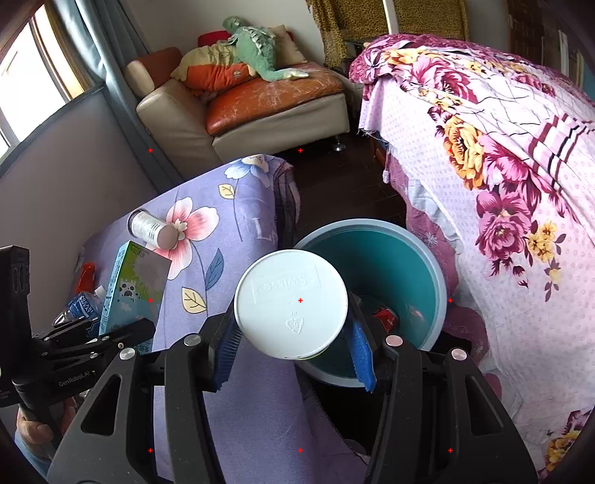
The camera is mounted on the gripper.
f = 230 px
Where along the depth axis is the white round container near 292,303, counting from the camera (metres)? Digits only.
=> 0.098
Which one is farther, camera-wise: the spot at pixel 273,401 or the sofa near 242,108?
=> sofa near 242,108
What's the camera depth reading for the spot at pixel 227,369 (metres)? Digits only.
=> 0.077
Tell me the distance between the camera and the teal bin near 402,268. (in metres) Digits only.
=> 0.352
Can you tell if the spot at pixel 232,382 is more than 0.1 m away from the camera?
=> yes
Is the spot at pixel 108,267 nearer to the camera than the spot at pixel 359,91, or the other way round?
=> spot at pixel 108,267
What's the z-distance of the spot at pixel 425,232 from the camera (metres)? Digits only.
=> 0.509
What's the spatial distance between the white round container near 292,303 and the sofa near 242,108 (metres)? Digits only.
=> 0.989
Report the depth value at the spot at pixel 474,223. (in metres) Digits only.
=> 0.298
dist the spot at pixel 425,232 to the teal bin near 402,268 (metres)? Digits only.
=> 0.227
